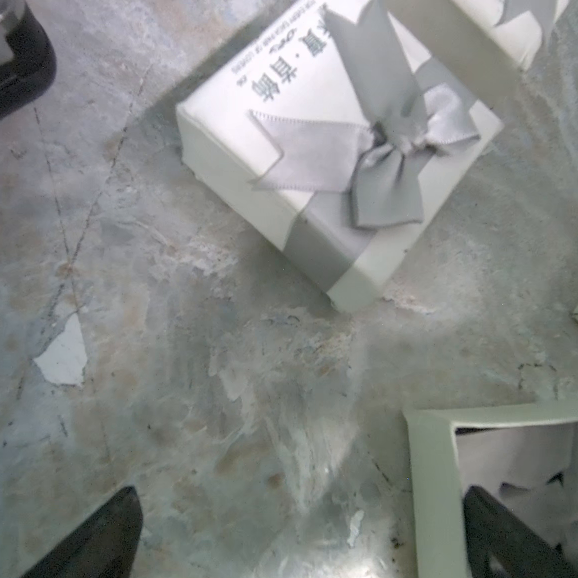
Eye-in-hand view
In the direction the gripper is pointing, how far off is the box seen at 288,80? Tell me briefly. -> Looks like 5.0 centimeters.
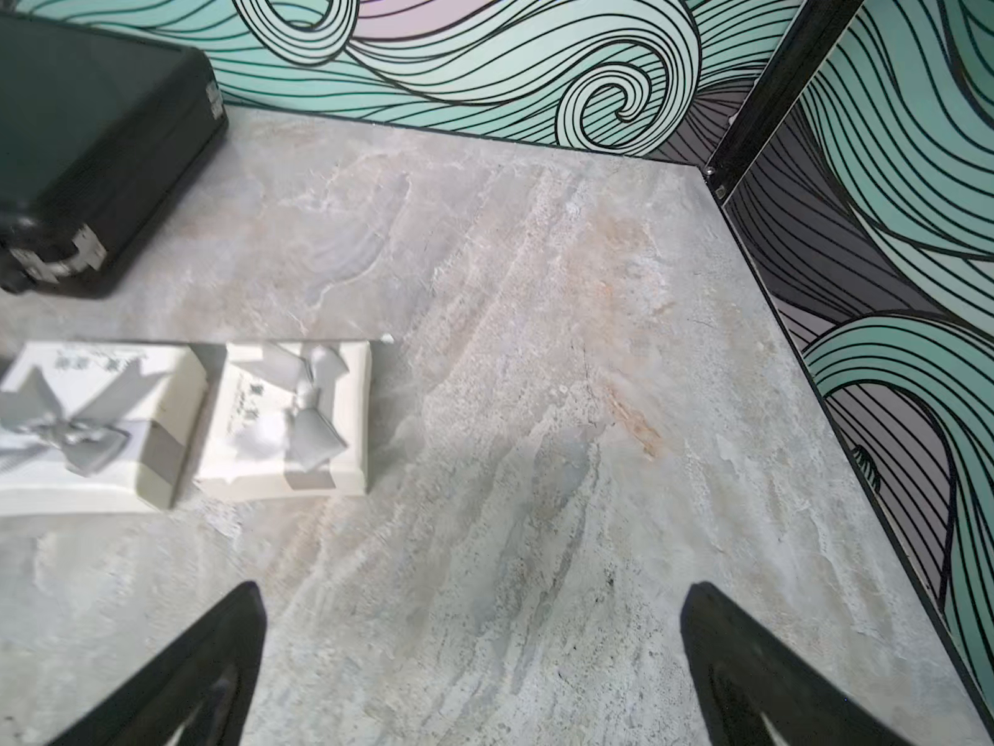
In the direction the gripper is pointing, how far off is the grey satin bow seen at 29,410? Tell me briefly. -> Looks like 9.4 centimeters.
